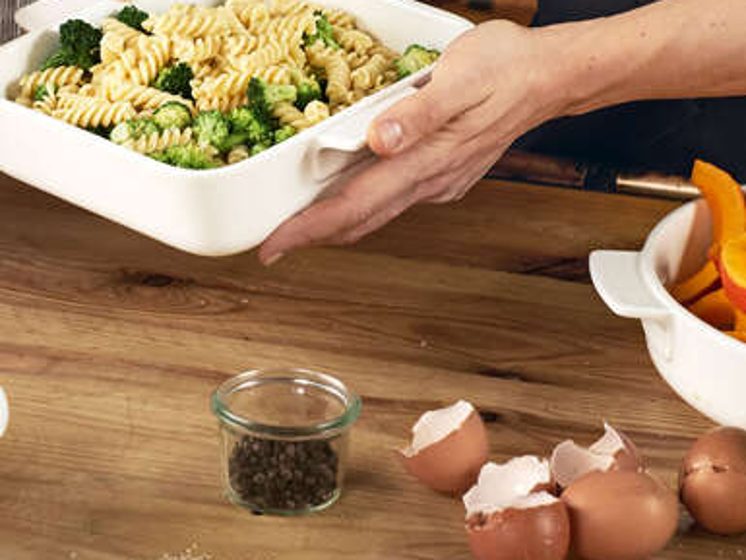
Seen from the camera, of the sliced orange vegetable at (721, 200) and the eggshell fragment at (516, 522) the further one is the sliced orange vegetable.
Seen from the camera, of the spot at pixel (194, 466) and the spot at pixel (741, 74) the further one is the spot at pixel (741, 74).
Seen from the camera, of the white square casserole dish at (183, 190) and the spot at pixel (409, 18) the further one is the spot at pixel (409, 18).
Seen from the camera, of the spot at pixel (227, 35) and the small glass jar at (283, 438) the further one is the spot at pixel (227, 35).
A string stretched from the small glass jar at (283, 438) to the white square casserole dish at (183, 190) would measure 140 mm.
Going straight from the sliced orange vegetable at (721, 200) to the eggshell fragment at (516, 522) covers 244 mm.
